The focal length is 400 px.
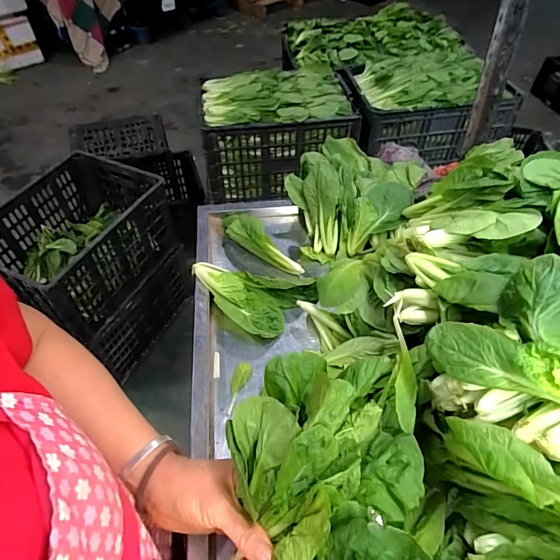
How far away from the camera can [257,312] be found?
1.826ft

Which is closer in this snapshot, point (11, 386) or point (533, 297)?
point (11, 386)

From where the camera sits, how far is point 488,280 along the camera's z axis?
0.364 m

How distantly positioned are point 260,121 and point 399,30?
30.78 inches

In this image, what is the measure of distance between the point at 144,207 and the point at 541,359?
3.823ft

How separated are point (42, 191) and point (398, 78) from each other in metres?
1.171

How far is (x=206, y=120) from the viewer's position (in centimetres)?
114.4

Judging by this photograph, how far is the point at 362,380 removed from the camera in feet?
1.013

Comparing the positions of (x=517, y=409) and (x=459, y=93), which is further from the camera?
(x=459, y=93)

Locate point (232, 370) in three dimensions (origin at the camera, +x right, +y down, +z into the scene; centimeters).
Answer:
(-6.0, 11.5, 50.6)

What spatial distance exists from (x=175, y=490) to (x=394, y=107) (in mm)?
1201

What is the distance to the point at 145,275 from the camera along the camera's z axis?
4.389 feet

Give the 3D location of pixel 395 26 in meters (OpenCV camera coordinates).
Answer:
(0.439, -0.961, 1.514)

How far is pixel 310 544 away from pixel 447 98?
1.242 metres

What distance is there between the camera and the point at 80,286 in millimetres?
1100

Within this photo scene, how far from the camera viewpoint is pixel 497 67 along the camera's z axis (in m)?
0.580

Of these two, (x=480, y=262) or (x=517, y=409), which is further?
(x=480, y=262)

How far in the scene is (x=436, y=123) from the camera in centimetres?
122.6

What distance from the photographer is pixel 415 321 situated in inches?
16.80

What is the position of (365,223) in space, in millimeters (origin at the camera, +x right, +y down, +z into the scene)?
(129, -85, 603)

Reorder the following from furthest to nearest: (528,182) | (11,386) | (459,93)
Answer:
1. (459,93)
2. (528,182)
3. (11,386)

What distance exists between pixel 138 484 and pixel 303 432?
0.152 m

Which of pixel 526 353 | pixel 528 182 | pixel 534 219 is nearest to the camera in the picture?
pixel 526 353
